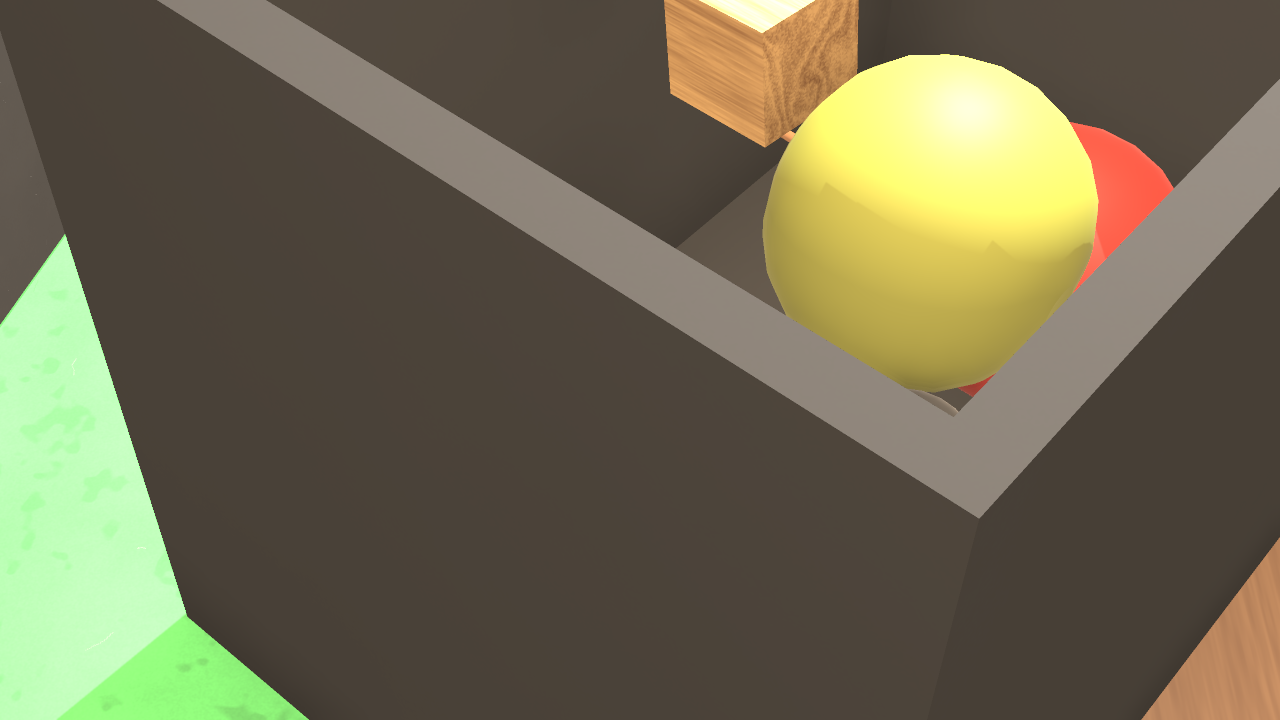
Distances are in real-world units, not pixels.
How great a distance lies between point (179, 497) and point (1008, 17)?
0.292 metres

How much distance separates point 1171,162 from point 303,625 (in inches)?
11.67

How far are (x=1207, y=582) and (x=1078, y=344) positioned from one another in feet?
0.658

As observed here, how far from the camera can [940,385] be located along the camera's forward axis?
1.300 ft

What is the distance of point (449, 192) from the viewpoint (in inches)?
9.63

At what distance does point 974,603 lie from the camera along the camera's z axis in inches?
8.97

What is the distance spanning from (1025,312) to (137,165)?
0.606 feet

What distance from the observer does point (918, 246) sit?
369mm

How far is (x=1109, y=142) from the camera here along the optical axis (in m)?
0.463

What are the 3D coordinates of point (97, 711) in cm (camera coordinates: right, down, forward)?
(-13.3, 8.6, 44.0)

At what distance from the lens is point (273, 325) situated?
1.022 ft

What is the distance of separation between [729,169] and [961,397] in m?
0.101

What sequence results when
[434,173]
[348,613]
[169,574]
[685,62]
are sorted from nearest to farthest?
[434,173] < [348,613] < [685,62] < [169,574]

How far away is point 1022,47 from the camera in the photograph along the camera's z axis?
54.8cm

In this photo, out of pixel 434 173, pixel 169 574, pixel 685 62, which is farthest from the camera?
pixel 169 574

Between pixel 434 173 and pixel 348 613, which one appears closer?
pixel 434 173

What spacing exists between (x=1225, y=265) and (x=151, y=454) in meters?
0.247

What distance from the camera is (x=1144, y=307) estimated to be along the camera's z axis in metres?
0.230

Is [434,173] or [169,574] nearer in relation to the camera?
[434,173]

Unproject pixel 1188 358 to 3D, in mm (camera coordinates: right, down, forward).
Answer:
(79, 0, 256)

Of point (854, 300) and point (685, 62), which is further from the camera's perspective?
point (685, 62)

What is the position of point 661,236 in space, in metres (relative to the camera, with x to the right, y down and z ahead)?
(0.006, -0.037, 0.531)

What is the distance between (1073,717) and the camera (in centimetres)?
34.7
